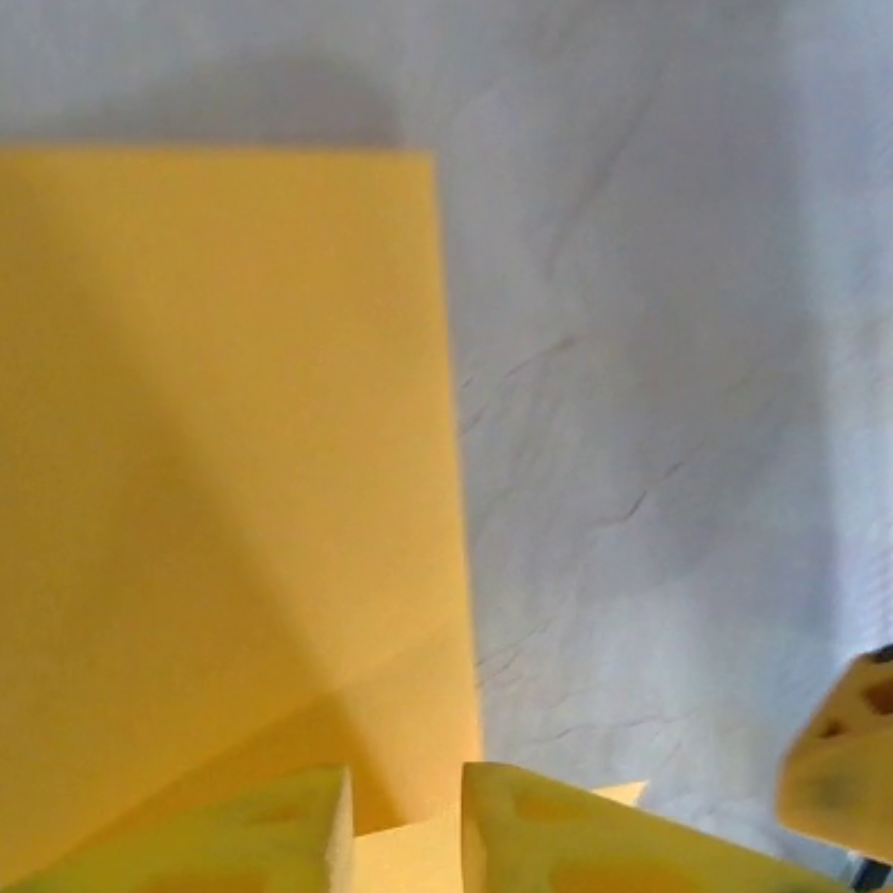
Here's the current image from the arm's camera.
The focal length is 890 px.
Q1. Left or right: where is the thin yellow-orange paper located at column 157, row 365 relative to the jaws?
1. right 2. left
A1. 2.

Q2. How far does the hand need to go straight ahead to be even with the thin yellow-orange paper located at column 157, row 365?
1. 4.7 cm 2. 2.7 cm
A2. 1.

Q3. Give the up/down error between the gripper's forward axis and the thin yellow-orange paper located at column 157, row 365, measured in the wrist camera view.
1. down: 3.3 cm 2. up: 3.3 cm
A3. 2.

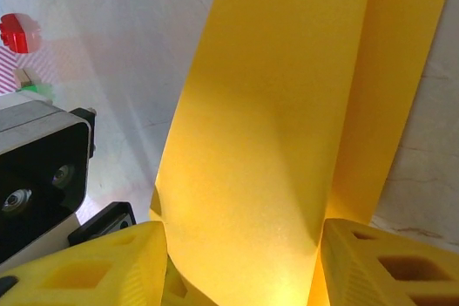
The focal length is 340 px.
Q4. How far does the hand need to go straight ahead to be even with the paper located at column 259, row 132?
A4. 1.1 cm

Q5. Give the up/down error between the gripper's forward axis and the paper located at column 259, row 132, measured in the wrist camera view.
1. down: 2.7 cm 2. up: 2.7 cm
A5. 2.

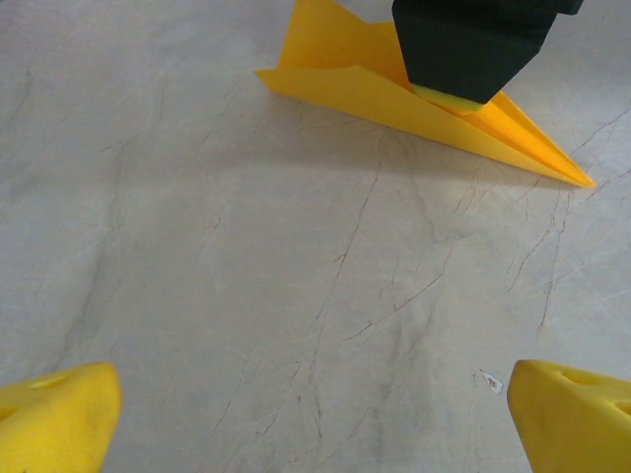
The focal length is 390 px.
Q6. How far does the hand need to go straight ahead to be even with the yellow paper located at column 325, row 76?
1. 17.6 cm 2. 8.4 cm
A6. 1.

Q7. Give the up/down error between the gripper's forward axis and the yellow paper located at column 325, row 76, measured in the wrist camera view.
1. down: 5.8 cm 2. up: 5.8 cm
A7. 2.

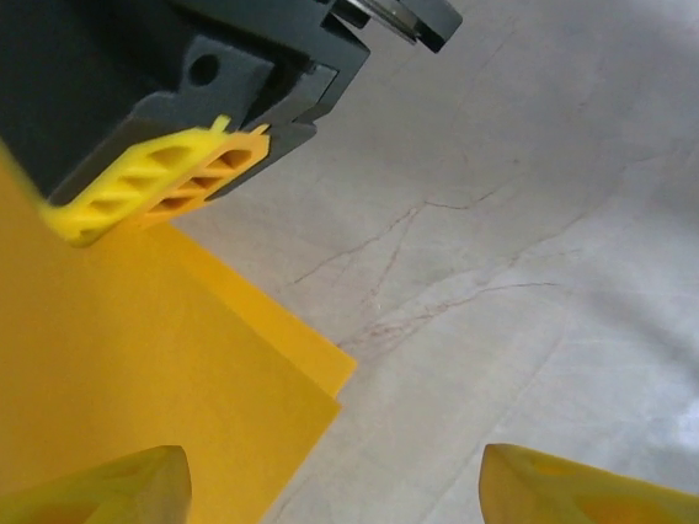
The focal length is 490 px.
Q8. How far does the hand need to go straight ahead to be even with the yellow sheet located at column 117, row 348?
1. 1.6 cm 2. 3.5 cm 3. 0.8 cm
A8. 2.

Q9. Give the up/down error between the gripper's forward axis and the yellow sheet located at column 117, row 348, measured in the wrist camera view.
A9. Up: 0.6 cm

